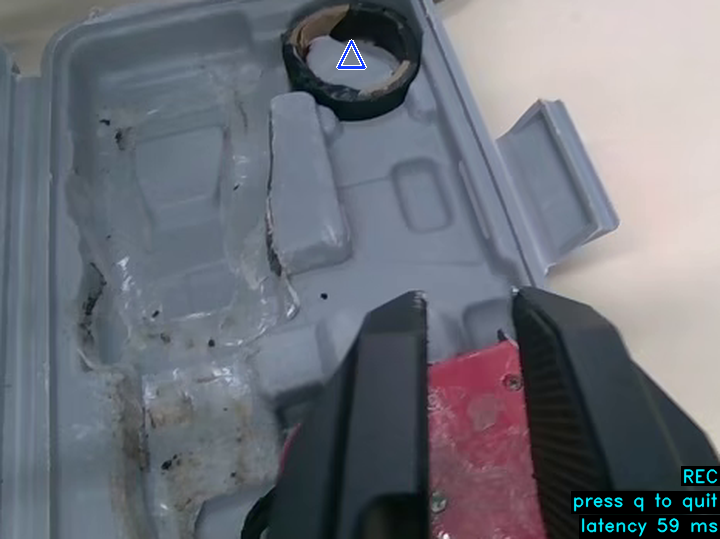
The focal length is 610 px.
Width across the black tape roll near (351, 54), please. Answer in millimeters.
around 42 mm
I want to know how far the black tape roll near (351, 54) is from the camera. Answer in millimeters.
around 199 mm
